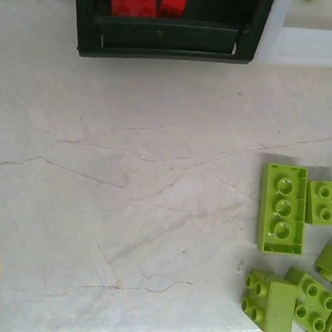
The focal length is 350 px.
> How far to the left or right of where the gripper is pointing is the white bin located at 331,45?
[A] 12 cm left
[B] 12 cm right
B
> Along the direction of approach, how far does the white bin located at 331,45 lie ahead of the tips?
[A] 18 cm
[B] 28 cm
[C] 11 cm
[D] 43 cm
A
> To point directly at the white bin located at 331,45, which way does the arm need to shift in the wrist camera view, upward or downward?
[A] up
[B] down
A
